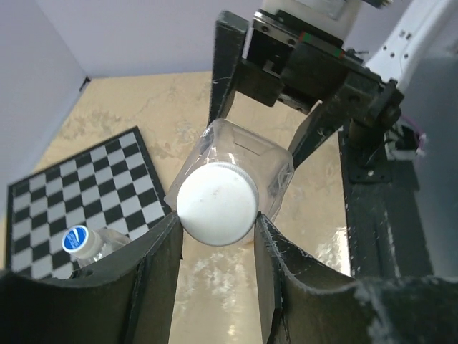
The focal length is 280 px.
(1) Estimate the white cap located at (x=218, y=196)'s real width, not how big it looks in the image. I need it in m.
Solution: Approximately 0.039 m
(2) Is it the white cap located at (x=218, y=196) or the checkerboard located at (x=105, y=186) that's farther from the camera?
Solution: The checkerboard
